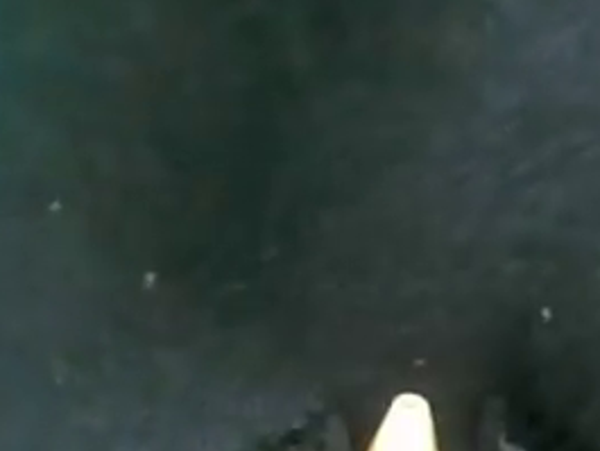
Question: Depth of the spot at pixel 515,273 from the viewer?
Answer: 10.8 cm

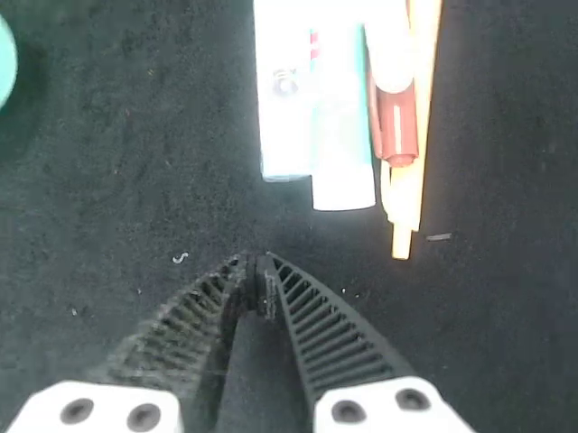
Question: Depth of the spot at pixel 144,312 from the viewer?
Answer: 14.0 cm

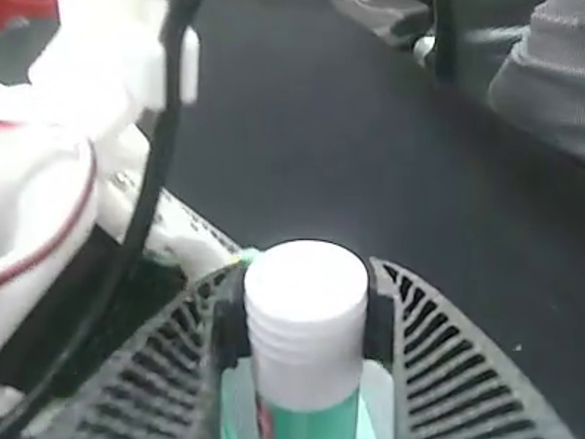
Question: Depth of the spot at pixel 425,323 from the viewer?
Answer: 10.7 cm

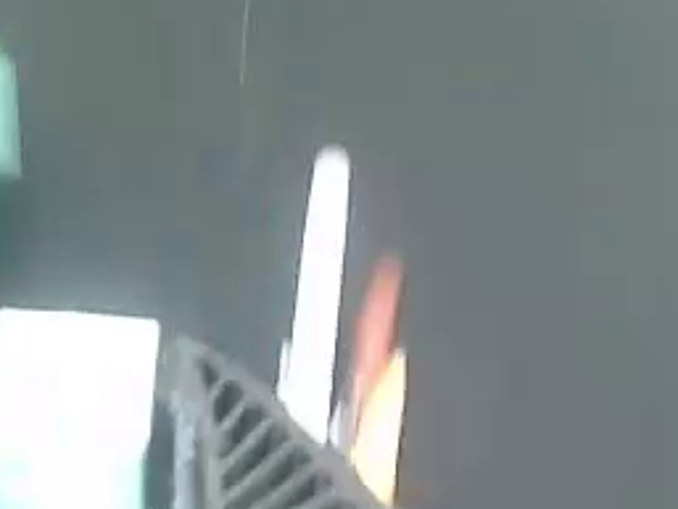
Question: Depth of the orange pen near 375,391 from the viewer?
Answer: 37.1 cm

